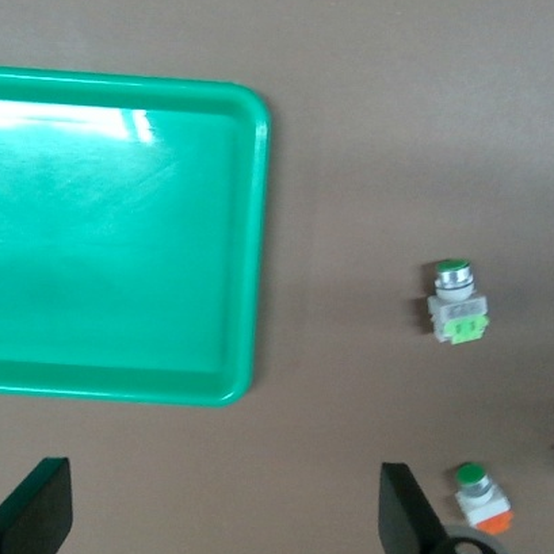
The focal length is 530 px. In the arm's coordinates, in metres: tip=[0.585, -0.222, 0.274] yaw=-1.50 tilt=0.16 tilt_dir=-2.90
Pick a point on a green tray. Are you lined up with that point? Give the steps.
Green tray: pixel (39, 233)
Where the gripper would land: (236, 294)
Offset right in the image ≈ -0.155 m
Offset up in the image ≈ 0.051 m
Image right, in the arm's axes = (cos(yaw), sin(yaw)) = (cos(-1.50), sin(-1.50)) = (0.071, -0.997)
Image up, in the arm's axes = (-sin(yaw), cos(yaw)) = (0.997, 0.071)
Move = offset right × image right + offset up × image up = -0.155 × (0.071, -0.997) + 0.051 × (0.997, 0.071) = (0.040, 0.158) m
New position = tip + move = (0.585, -0.222) + (0.040, 0.158) = (0.625, -0.064) m
Length of the move = √(0.040² + 0.158²) = 0.163 m
Lined up (within 0.02 m)? 0.163 ≥ 0.02, so no
